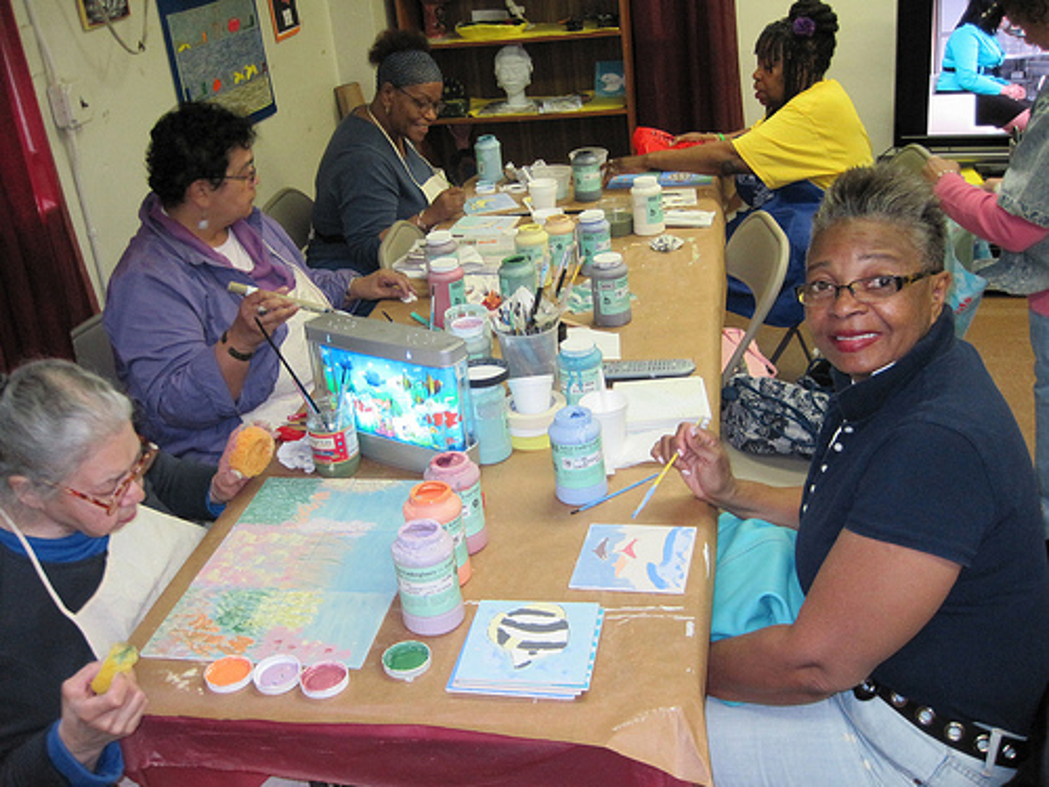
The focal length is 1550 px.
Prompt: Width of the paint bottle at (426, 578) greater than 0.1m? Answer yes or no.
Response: no

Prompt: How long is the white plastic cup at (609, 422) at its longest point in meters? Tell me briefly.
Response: 0.10m end to end.

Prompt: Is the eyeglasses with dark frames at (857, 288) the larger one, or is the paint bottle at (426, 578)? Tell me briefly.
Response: The eyeglasses with dark frames is physically larger.

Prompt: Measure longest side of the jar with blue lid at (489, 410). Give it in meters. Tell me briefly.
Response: 0.13m.

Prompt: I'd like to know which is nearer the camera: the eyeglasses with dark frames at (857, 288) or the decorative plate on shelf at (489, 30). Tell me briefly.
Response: The eyeglasses with dark frames is nearer.

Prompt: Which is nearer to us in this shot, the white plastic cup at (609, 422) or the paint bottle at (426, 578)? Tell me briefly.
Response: The paint bottle, it seems.

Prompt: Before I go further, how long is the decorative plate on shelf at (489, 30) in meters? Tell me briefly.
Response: It measures roughly 0.19m.

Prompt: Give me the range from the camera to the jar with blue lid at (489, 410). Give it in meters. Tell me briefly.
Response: Depth: 2.01m.

